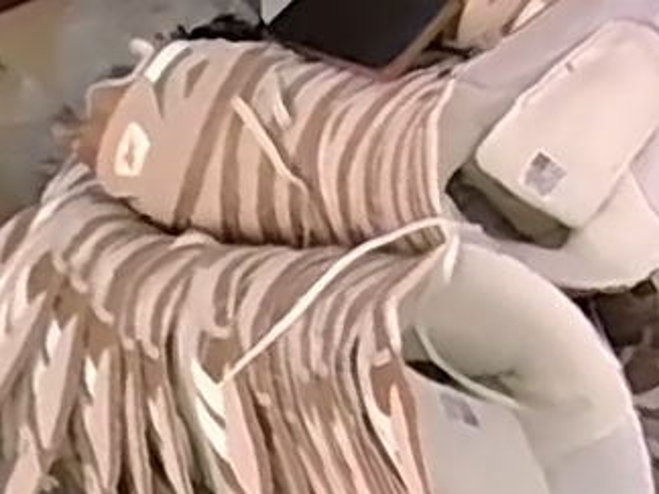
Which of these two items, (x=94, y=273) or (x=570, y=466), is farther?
(x=94, y=273)

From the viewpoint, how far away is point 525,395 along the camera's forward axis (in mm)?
702

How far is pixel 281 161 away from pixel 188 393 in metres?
0.17

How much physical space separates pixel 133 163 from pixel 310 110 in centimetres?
12.4

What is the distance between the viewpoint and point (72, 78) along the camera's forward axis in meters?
1.50

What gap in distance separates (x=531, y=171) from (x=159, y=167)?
24.8cm

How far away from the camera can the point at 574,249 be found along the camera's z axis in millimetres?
752

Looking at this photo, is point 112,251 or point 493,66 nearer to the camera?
point 493,66

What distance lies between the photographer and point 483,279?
0.68 metres

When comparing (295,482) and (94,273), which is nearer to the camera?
(295,482)

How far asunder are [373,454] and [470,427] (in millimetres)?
72

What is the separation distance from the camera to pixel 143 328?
0.74 m

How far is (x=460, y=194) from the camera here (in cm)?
80.0

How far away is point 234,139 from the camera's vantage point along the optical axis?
0.81m

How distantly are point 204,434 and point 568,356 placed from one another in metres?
0.21

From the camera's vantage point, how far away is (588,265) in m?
0.73

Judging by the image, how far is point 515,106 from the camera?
723 millimetres

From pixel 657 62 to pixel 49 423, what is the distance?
42.5cm

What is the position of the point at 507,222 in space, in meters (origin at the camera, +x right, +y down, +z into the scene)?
(0.119, -0.016, 0.813)

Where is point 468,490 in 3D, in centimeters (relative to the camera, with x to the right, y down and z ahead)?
(7.0, 12.3, 61.3)

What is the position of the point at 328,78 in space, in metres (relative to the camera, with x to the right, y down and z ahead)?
(-0.001, -0.111, 0.807)
